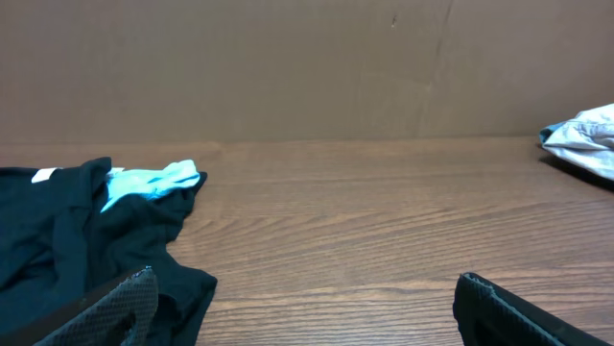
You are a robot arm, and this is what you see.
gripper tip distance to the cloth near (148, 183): 36.4cm
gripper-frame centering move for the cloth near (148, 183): left by 20.4cm and down by 11.2cm
